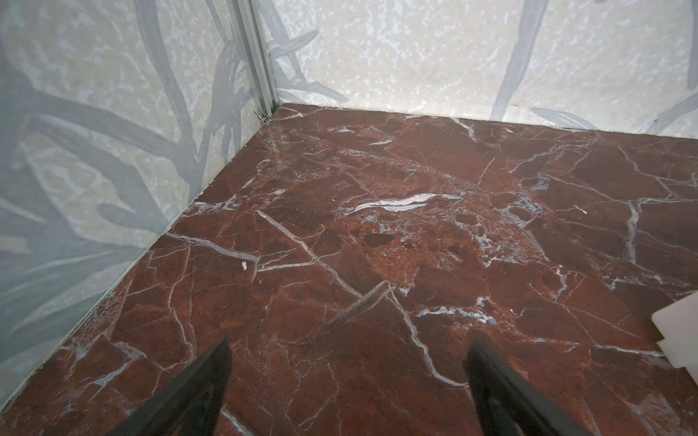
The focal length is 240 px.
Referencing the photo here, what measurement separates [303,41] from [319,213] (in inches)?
11.42

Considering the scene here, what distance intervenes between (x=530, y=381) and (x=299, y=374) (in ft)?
0.481

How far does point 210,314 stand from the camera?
19.0 centimetres

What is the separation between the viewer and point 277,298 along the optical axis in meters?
0.195

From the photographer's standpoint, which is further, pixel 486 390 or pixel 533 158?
pixel 533 158

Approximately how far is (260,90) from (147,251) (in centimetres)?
31.1

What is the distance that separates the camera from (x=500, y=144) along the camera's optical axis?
0.317 metres

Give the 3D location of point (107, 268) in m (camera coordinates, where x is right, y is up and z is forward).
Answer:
(-0.254, -0.051, 0.258)

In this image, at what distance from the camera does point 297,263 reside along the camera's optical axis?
0.215 meters

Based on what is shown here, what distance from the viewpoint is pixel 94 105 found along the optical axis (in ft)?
0.750

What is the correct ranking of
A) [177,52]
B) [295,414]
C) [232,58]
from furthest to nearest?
[232,58]
[177,52]
[295,414]

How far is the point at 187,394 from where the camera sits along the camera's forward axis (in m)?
0.071

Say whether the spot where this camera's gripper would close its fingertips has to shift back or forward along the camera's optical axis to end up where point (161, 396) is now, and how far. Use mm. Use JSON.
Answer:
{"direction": "back", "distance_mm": 28}

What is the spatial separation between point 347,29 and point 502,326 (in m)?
0.396

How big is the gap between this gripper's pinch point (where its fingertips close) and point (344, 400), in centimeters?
7.9

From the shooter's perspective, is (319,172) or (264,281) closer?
(264,281)

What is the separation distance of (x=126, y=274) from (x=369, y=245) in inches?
8.52

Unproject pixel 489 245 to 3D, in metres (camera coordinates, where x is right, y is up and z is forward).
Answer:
(0.126, -0.024, 0.219)

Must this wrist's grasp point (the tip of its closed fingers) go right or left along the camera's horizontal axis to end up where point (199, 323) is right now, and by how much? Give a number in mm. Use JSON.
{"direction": "left", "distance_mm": 112}

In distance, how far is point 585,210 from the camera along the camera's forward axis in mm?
240

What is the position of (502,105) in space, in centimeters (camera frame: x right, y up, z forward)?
(23.8, 15.9, 37.6)

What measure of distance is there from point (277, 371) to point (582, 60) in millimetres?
480

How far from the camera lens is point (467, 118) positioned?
36.1cm

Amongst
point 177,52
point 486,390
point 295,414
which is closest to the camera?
point 486,390

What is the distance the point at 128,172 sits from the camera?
0.265m

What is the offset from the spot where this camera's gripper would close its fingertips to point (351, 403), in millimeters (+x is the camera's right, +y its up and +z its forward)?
(3, -56, 56)
